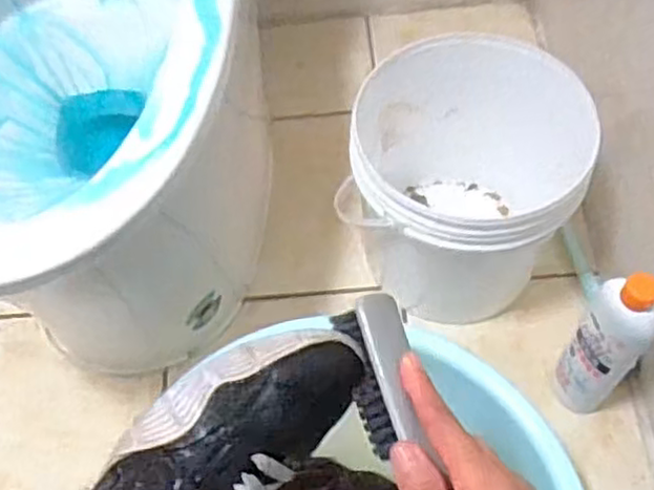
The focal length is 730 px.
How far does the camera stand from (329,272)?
1002 millimetres

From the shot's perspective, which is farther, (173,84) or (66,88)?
(66,88)

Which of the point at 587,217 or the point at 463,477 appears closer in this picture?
the point at 463,477

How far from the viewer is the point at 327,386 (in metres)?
0.402

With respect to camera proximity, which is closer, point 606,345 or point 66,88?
point 606,345

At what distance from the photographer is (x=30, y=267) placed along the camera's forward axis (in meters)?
0.536

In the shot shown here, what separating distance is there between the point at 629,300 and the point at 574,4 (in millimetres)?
523

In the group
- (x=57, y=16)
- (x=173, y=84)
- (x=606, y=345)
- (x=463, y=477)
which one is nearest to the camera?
(x=463, y=477)

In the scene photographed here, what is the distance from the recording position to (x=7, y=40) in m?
0.809

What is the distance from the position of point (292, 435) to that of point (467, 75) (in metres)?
0.569

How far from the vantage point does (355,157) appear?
2.480ft

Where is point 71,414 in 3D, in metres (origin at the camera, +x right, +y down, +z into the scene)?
(-0.329, 0.219, 0.941)

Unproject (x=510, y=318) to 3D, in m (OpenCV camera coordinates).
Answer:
(0.228, 0.091, 0.914)

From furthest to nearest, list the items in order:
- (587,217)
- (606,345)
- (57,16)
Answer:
(587,217), (57,16), (606,345)

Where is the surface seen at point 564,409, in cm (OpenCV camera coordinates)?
(26.9, 18.7, 84.0)

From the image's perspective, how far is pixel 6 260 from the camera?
0.539m

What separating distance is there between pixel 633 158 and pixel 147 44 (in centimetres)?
57.3

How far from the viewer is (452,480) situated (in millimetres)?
357

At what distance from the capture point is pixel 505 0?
1.162 metres

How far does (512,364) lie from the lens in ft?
2.857

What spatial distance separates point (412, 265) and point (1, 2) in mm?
554

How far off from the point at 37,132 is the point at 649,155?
2.200 ft

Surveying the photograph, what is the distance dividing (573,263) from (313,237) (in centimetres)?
34.1
